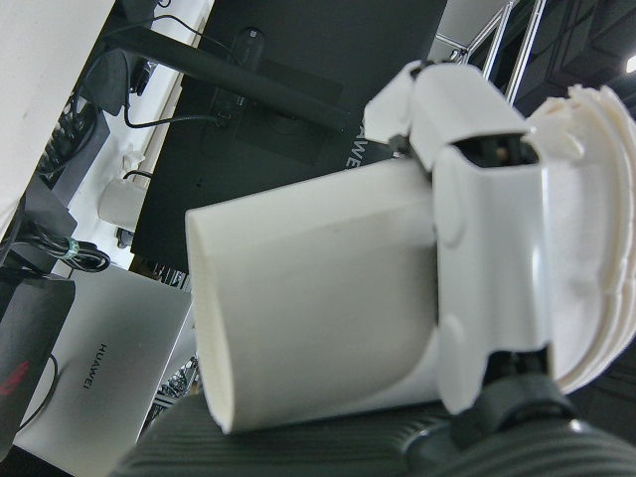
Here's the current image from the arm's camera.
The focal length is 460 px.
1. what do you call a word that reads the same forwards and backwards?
it's called a palindrome, like 'level'.
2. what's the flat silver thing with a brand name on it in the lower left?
a laptop
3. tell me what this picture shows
a robot gripper with white finger segments is holding a plain white cup above a cluttered desk area with electronics.
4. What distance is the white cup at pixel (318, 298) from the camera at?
91 millimetres
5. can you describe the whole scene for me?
a white and black robotic gripper fills much of the view, wrapped around a white cup. behind it there's the back of a black monitor, a silver laptop, tangled black cables and a smaller white cup. some metal bars and dark shapes are off to the upper right.
